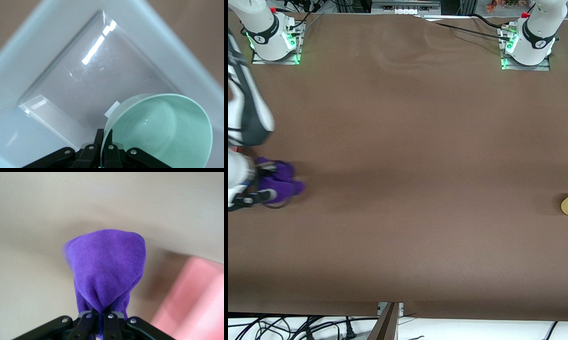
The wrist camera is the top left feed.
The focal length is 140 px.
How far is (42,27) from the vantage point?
225 millimetres

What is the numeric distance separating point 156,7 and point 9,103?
0.983ft

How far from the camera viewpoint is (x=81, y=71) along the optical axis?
0.239 metres

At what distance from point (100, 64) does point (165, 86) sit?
0.124 meters

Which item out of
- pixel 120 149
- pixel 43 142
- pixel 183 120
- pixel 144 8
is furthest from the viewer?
pixel 43 142

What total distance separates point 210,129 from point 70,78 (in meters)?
0.219

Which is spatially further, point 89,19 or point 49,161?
point 89,19

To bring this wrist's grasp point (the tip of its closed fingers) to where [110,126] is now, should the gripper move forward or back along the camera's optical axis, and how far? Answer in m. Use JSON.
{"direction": "back", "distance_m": 0.024}

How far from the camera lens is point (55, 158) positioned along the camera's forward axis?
10.1cm

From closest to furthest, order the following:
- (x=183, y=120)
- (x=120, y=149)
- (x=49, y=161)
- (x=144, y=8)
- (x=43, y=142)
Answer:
1. (x=49, y=161)
2. (x=120, y=149)
3. (x=183, y=120)
4. (x=144, y=8)
5. (x=43, y=142)

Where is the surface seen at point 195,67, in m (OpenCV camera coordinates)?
(0.148, -0.033, 0.241)

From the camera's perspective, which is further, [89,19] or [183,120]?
[89,19]

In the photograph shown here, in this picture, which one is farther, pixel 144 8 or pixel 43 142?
pixel 43 142

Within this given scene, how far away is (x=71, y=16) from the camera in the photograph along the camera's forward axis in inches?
8.73

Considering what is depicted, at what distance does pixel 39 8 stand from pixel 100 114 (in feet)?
0.677

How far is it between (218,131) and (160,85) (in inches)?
5.74

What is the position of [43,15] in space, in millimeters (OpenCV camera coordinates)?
(-115, -116, 221)

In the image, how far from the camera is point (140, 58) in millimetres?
236

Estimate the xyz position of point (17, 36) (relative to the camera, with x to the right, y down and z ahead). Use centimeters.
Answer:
(-16.2, -8.3, 22.7)

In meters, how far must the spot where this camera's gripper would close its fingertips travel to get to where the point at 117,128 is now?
0.033

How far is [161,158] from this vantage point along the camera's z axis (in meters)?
0.193

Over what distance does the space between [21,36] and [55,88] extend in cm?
10.4

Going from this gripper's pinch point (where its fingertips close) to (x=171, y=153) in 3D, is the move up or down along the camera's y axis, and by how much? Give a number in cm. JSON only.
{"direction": "down", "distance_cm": 3.4}

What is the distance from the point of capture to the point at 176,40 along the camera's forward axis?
23.2cm

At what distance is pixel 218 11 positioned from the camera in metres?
0.223

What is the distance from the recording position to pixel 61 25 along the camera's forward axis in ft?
0.736

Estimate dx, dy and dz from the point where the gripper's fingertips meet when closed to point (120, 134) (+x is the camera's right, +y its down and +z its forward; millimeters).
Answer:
(21, 9, 31)
